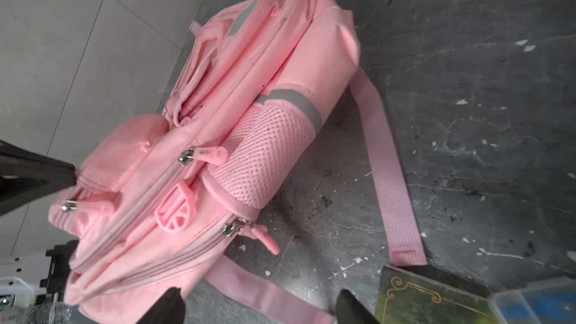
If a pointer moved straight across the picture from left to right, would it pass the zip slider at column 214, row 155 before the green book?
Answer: yes
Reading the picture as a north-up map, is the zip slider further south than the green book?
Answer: no
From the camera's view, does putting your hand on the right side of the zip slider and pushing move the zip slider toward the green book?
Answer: no
